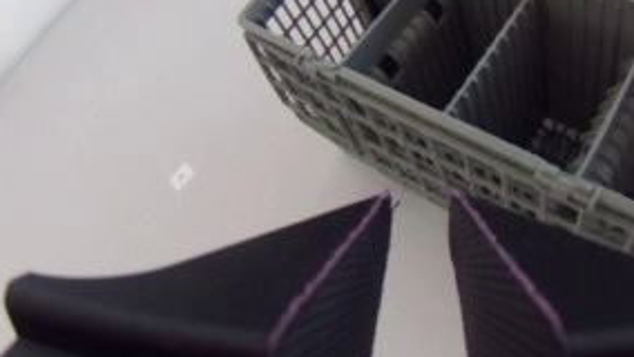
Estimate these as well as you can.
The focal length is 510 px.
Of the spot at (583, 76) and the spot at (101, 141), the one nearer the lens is the spot at (583, 76).
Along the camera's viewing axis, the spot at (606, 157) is 152 millimeters out.
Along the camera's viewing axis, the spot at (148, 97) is 414 millimeters out.
